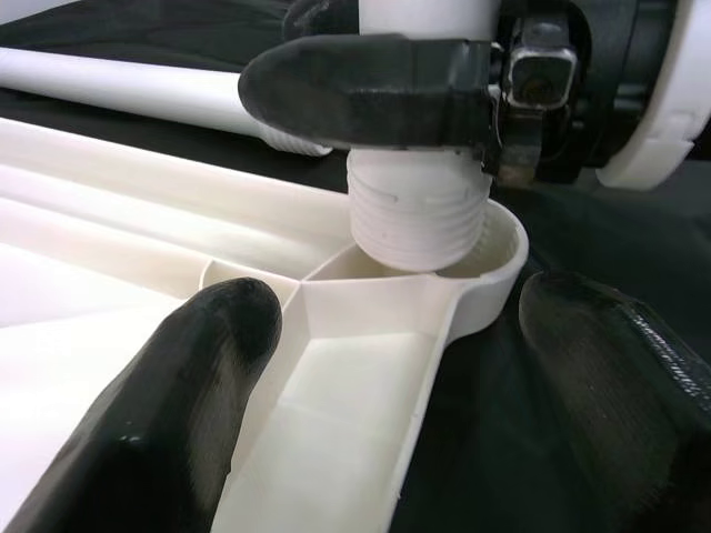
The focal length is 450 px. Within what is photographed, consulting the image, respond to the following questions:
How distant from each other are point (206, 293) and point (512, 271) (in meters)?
0.11

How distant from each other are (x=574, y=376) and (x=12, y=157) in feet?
0.94

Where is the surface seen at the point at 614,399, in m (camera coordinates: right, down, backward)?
(0.037, 0.020, -0.066)

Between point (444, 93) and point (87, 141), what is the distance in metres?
0.20

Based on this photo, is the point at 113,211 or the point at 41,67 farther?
the point at 41,67

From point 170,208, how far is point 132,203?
0.068 feet

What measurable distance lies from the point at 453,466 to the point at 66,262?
184mm

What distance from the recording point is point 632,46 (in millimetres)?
85

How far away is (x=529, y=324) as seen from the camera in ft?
0.31

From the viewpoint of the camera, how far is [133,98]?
299 millimetres

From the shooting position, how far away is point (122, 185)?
0.23 m

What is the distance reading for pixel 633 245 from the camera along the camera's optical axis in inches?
8.67

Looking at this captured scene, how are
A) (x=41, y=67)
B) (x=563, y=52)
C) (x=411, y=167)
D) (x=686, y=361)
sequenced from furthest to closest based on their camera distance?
1. (x=41, y=67)
2. (x=411, y=167)
3. (x=563, y=52)
4. (x=686, y=361)

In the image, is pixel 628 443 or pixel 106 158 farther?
pixel 106 158

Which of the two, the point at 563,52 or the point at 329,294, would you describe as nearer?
the point at 563,52

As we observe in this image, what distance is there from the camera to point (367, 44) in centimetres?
9.3

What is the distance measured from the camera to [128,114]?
326mm

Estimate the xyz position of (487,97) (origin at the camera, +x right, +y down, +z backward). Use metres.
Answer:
(0.026, -0.034, -0.091)

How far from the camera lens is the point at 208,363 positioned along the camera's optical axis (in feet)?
0.22

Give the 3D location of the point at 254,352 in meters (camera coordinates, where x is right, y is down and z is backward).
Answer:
(-0.020, 0.017, -0.086)

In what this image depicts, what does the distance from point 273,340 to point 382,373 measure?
2.84 inches

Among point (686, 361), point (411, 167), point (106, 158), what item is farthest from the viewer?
point (106, 158)

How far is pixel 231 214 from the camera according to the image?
21.3 centimetres
